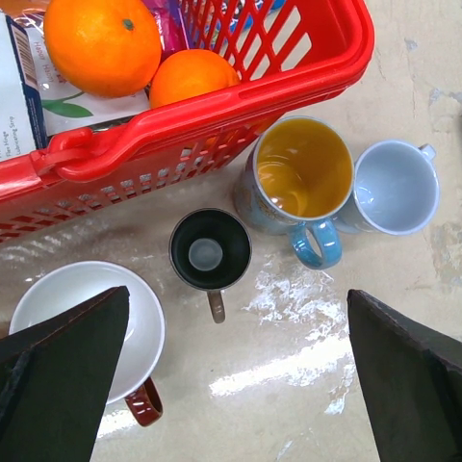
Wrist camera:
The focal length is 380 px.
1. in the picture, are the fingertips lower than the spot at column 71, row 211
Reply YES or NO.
YES.
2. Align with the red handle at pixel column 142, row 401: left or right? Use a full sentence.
With the gripper as reference, the red handle at pixel column 142, row 401 sits to the left.
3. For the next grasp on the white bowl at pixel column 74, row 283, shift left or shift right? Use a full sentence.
Relative to the gripper, the white bowl at pixel column 74, row 283 is on the left.
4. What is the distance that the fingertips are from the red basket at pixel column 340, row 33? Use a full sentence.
Measured at the fingertips, my distance to the red basket at pixel column 340, row 33 is 13.4 cm.
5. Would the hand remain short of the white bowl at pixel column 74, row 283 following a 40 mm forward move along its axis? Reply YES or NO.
YES
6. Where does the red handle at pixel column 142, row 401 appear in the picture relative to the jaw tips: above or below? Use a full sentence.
The red handle at pixel column 142, row 401 appears below the jaw tips in the picture.
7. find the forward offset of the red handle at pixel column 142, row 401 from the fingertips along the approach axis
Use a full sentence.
In the gripper's forward direction, the gap from the tips to the red handle at pixel column 142, row 401 measures 1.9 cm.
